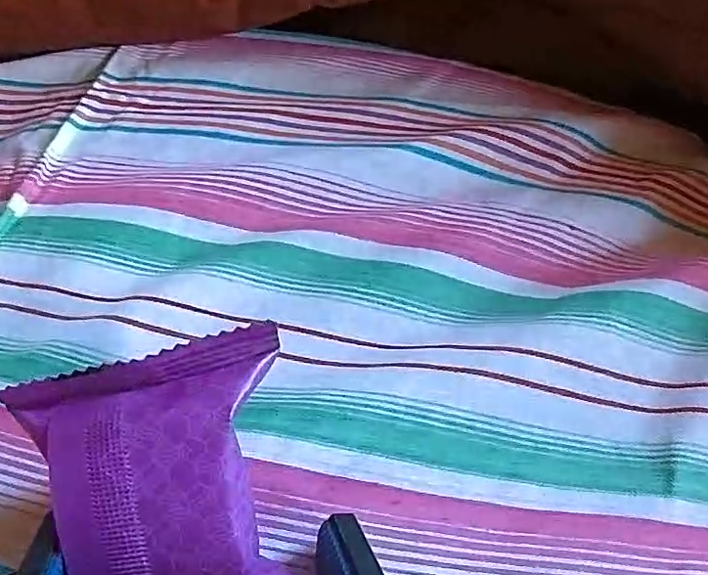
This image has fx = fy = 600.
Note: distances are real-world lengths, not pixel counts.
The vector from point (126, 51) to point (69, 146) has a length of 5.7 cm.
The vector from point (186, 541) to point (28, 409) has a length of 3.9 cm.
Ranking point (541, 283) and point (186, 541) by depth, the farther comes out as point (541, 283).
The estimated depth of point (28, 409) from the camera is 9.9 cm.
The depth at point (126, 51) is 21.8 cm.
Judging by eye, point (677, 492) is 13.3 cm from the camera.
